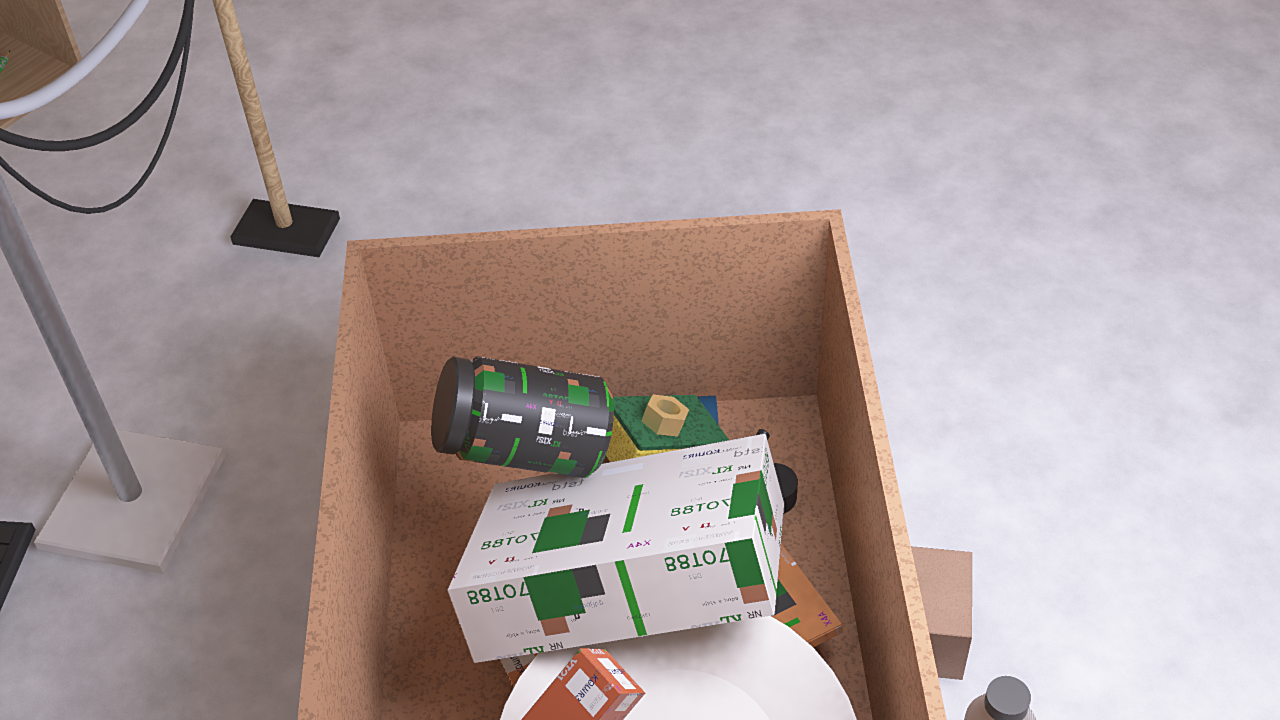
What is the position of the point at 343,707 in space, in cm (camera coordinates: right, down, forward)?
(-20.2, 23.7, 106.5)

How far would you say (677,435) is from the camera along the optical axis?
1.26 meters

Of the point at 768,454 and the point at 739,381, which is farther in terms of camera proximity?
the point at 739,381

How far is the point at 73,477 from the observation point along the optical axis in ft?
4.49

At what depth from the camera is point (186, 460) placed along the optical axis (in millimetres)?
1378

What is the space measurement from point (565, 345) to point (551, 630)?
32.7 cm

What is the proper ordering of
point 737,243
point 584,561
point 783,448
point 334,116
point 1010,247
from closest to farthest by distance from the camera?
point 584,561 → point 737,243 → point 783,448 → point 1010,247 → point 334,116

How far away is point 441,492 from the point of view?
4.457 ft

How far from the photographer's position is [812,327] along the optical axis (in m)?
1.35

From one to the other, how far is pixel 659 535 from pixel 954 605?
10.28 inches

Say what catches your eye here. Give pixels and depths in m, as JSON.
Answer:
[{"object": "jar", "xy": [522, 416], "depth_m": 1.137}]

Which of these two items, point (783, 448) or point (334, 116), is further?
point (334, 116)

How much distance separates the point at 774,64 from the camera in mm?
1750

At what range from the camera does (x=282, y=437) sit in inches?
55.55

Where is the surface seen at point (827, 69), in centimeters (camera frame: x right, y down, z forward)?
(20.9, -32.4, 174.1)

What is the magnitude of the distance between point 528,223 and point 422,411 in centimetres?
27.4

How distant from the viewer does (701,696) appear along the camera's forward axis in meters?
1.11

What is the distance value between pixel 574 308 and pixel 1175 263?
24.10 inches
